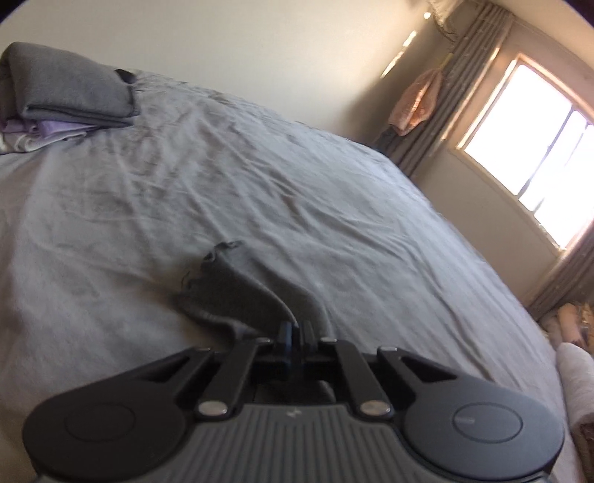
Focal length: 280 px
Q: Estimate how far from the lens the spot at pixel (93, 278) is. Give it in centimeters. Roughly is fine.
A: 13 cm, roughly.
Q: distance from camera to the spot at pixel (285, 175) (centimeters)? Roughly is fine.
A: Its depth is about 40 cm.
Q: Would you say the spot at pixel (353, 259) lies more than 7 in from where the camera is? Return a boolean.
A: true
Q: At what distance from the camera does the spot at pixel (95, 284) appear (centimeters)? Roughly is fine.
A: 12 cm.
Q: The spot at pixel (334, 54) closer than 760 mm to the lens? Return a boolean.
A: false
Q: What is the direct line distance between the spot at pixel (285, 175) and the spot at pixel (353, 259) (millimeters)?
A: approx 175 mm
